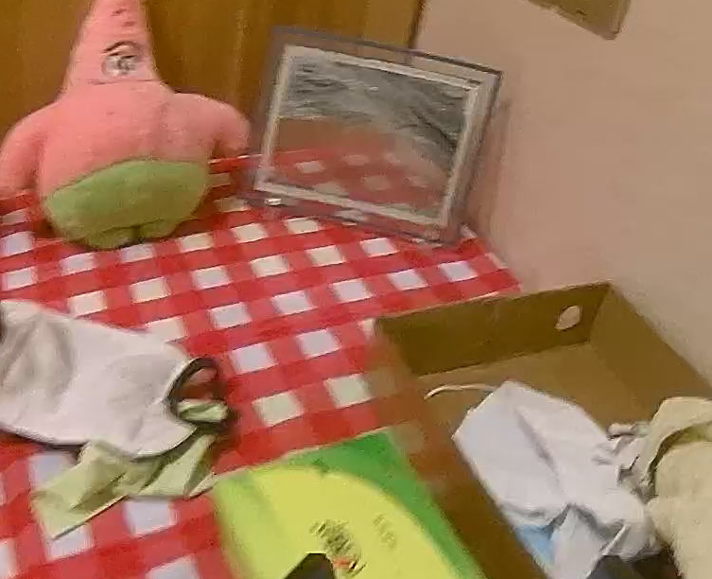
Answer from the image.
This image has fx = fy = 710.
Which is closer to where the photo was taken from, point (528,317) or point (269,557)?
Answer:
point (269,557)
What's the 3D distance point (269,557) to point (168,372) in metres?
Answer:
0.211 m
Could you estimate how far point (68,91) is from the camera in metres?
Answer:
0.590 m
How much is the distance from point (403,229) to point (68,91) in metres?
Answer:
0.345 m
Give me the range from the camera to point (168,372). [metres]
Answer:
0.478 m
